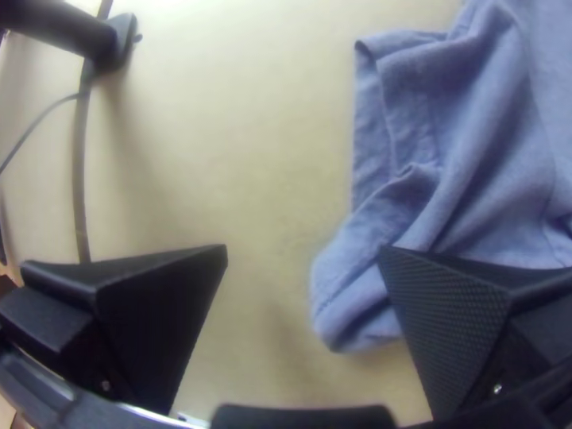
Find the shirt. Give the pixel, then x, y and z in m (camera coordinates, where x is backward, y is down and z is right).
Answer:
(512,144), at (-0.088, -0.028, 0.101)

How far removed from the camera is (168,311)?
0.072 m

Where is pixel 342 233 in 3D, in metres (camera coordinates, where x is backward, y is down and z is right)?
(-0.116, 0.009, 0.024)

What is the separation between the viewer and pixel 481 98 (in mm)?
88

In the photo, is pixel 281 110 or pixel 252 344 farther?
pixel 252 344

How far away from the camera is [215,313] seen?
14.9 centimetres

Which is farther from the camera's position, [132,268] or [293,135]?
[293,135]

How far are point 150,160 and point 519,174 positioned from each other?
0.619 ft

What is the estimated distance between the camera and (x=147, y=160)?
142 millimetres

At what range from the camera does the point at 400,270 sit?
93 mm

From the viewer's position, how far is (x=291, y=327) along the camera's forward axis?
14.1cm

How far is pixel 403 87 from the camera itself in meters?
0.098

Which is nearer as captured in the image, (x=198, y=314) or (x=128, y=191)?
(x=198, y=314)

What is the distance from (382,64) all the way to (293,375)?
174mm

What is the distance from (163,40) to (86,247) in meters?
0.156

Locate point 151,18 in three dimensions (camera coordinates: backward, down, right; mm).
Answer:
(-128, -124, -92)

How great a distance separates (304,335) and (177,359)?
0.080 meters

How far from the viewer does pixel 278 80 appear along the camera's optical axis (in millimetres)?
121
